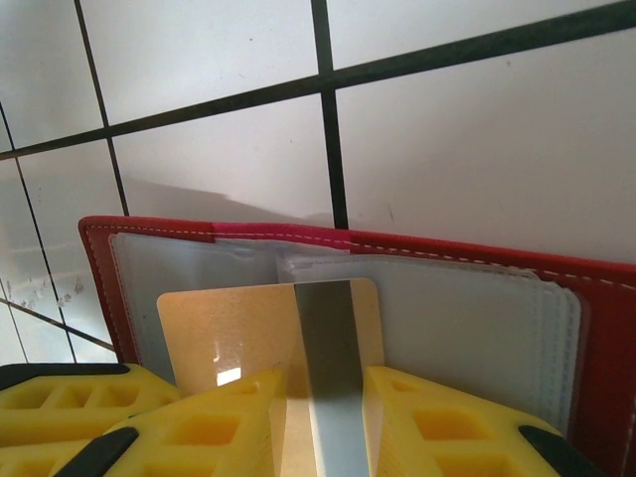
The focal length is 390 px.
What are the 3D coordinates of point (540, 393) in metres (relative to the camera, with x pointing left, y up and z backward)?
(-0.042, -0.028, -0.074)

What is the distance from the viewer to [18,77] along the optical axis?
177mm

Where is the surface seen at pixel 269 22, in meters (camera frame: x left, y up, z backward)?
(0.011, 0.052, -0.091)

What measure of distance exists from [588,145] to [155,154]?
0.120m

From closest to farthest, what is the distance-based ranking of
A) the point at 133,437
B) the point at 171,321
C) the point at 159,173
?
the point at 133,437, the point at 171,321, the point at 159,173

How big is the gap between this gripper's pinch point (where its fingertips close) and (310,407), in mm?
8

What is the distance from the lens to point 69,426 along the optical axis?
0.102 meters

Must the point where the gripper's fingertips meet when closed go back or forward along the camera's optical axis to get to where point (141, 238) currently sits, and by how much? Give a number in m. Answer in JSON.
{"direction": "forward", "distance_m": 0.031}

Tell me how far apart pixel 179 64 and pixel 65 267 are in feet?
0.479

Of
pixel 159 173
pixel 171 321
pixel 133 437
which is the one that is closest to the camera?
pixel 133 437

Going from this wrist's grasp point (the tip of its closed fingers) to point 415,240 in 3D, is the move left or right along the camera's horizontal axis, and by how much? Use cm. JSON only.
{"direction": "right", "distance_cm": 1.9}

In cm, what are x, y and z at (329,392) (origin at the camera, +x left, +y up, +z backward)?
(-0.3, -3.6, -9.4)

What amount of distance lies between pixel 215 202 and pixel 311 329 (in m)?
0.052

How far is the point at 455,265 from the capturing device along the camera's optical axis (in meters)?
0.078

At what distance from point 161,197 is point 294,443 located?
90 millimetres

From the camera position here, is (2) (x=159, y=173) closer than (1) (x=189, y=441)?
No

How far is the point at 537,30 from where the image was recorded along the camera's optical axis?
2.45 inches

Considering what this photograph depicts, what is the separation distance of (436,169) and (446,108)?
1.1cm

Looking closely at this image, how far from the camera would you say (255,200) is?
0.109 meters

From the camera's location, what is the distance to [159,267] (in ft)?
0.407

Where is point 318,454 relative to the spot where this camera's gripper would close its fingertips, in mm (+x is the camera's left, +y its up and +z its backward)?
(2, -19, -6)

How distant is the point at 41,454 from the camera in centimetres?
9.0

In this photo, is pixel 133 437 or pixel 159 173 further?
pixel 159 173

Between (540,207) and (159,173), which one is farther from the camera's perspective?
(159,173)

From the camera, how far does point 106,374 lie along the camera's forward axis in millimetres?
122

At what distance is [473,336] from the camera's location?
0.256ft

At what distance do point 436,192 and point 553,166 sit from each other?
2.1 centimetres
